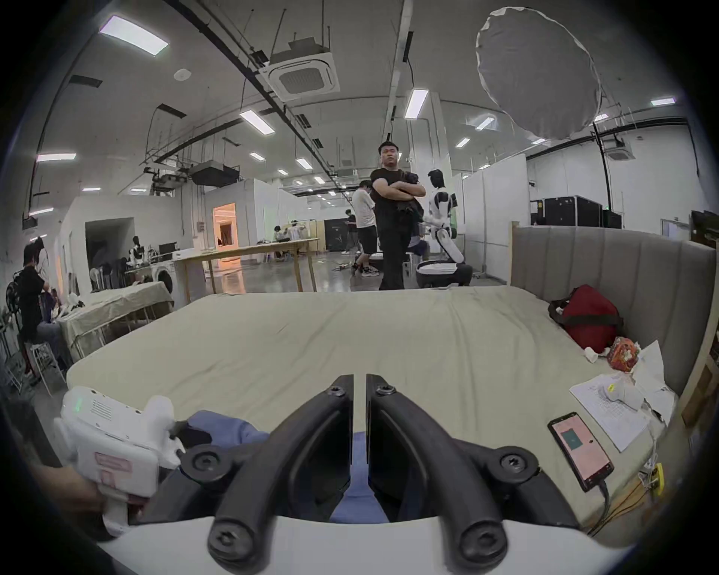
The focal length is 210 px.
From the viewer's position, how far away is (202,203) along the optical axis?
6.052 meters

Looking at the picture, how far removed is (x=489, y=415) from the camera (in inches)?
11.49

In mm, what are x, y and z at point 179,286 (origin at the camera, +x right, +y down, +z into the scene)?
(-2267, -11, 2050)

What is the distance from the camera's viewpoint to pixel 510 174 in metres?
2.109

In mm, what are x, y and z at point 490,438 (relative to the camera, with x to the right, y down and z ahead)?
(211, 245, 243)

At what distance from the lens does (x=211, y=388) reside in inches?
15.31

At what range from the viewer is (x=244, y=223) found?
21.117ft

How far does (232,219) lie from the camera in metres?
6.494

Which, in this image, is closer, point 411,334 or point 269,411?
point 269,411

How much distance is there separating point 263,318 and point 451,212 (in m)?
2.429

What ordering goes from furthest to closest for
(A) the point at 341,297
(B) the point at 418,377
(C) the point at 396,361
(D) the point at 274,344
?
(A) the point at 341,297
(D) the point at 274,344
(C) the point at 396,361
(B) the point at 418,377

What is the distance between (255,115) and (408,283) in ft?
14.323

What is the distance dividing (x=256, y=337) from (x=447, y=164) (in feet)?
12.537

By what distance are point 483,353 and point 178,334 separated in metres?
1.107

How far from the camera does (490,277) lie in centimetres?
299.5

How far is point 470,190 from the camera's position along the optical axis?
3233 mm

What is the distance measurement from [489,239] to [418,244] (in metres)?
1.172

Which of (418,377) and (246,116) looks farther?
(246,116)

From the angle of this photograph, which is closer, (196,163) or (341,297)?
(341,297)

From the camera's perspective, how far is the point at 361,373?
463 mm

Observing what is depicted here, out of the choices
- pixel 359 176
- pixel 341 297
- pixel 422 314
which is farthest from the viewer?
pixel 359 176

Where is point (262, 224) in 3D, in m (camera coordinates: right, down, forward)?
(-3.395, -2.233, 6.748)

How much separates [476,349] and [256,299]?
3.682 ft
